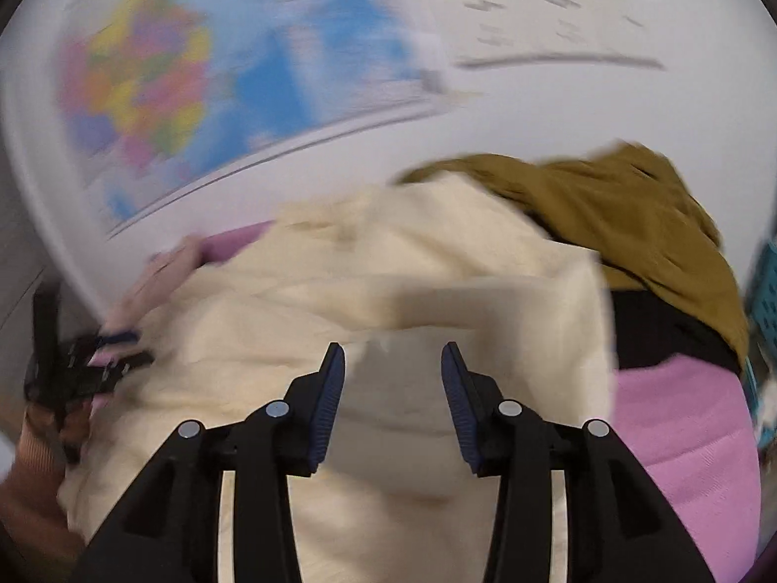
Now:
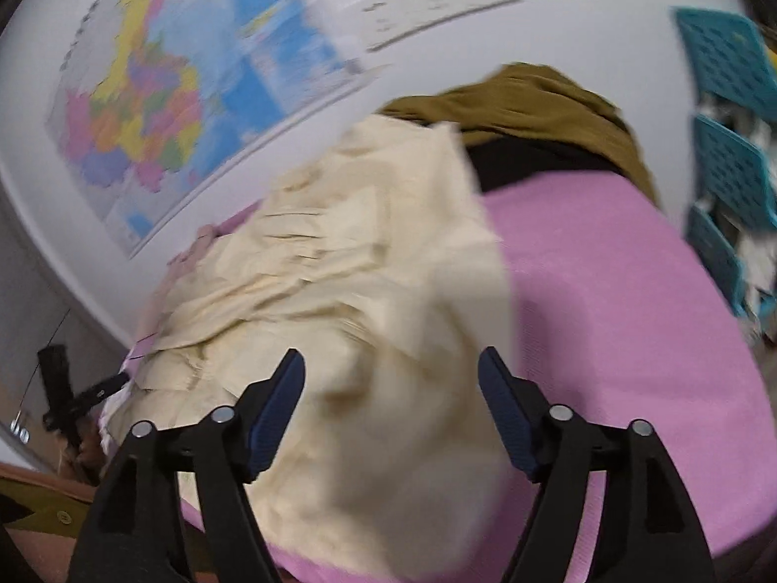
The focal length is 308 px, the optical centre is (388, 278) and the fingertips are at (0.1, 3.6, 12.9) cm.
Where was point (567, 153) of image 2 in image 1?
[705, 340]
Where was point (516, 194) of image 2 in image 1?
[644, 375]
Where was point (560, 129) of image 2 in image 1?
[709, 304]
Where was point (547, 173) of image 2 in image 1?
[680, 358]
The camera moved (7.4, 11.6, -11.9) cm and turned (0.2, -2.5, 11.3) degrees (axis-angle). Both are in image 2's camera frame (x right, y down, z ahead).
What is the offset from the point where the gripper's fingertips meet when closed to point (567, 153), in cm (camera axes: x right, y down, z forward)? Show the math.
In image 1: (705, 340)
Lens distortion: too large to triangulate
Depth ≈ 23.5 cm
Right of the camera ≈ 16.7 cm
Down from the camera ≈ -11.7 cm
From the fingertips = (right, down, depth) - fingertips = (16.7, -11.7, 23.5) - (0.1, 3.6, 12.9) = (16.6, -15.3, 10.6) cm
Is that point where the fingertips would close? no
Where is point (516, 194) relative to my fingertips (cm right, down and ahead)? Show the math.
In image 1: (644, 375)
Lens distortion: too large to triangulate
Depth ≈ 25.8 cm
Right of the camera ≈ 11.7 cm
Down from the camera ≈ -7.7 cm
From the fingertips = (right, down, depth) - fingertips = (11.7, -7.7, 25.8) - (0.1, 3.6, 12.9) = (11.6, -11.3, 12.9) cm
Is that point where the fingertips would close? no
